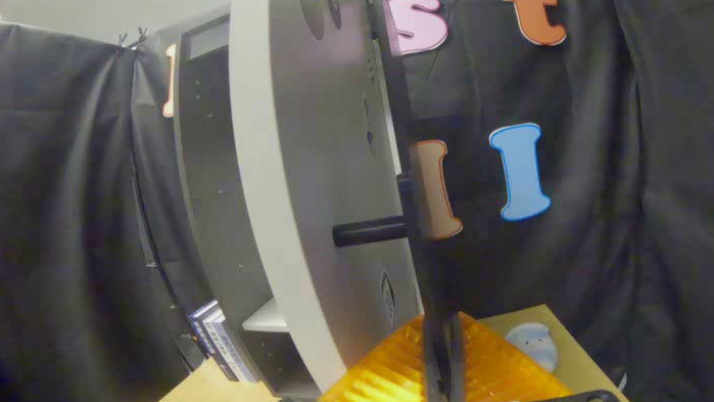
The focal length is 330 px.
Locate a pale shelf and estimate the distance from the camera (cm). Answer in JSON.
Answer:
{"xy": [268, 316], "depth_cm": 58.0}

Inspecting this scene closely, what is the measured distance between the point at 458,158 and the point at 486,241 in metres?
0.28

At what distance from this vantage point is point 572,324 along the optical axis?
892mm

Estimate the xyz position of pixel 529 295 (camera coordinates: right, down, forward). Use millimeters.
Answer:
(517, 346, 901)

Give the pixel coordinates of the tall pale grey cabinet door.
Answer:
(308, 142)

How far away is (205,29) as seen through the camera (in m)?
0.49

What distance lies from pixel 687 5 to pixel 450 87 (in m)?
0.74

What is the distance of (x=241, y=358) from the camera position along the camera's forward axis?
0.76 metres

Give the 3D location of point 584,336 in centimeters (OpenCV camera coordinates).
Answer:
(76.8, 57.7, 89.8)

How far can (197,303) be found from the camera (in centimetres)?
104.3

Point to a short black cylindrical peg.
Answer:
[371,229]

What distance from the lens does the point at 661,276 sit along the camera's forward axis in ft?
2.33

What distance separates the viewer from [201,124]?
1.841 ft

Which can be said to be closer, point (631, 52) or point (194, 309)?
point (631, 52)

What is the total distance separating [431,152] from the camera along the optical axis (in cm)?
75.5

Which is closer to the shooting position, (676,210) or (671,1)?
(671,1)

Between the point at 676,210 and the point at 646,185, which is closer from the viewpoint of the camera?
the point at 676,210

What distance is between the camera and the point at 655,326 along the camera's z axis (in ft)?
2.42

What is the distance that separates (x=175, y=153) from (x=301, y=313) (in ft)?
3.55

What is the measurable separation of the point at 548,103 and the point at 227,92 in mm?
818
